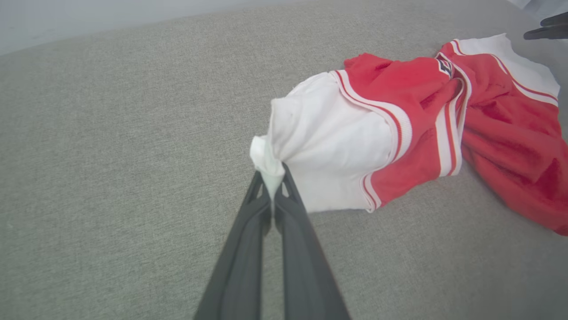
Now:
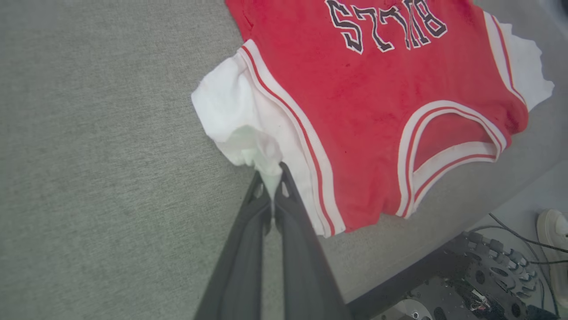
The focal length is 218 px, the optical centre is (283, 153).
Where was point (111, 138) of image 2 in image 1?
[168, 277]
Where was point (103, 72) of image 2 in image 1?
[162, 207]
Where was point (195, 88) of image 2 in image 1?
hidden
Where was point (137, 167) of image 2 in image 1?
[190, 306]
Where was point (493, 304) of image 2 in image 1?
out of view
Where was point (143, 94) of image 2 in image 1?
[196, 228]
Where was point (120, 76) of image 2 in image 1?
[177, 210]
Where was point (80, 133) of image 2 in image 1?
[142, 271]
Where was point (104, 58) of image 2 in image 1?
[163, 192]
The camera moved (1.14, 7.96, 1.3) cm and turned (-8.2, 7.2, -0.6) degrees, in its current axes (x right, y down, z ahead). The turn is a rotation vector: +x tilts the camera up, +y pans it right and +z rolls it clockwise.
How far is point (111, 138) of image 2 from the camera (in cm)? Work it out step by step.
Same point in image 1: (168, 277)
Lens distortion: small
Corrected for the turn = (168, 277) rotated by (8.2, -7.2, 0.6) degrees = (139, 245)
Disparity in y = 245 - 138 = 107 px
Pixels from centre = 245 - 153 = 92 px
Depth = (focal length * move down - pixels from centre * move ahead) / disparity = (218 * 7.96 - 92 * 1.3) / 107 = (1735.28 - 119.6) / 107 = 1615.68 / 107 = 15.1 cm
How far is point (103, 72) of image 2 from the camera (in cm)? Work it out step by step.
Same point in image 1: (162, 207)
Lens distortion: too large to triangulate
Depth ≈ 15.8 cm
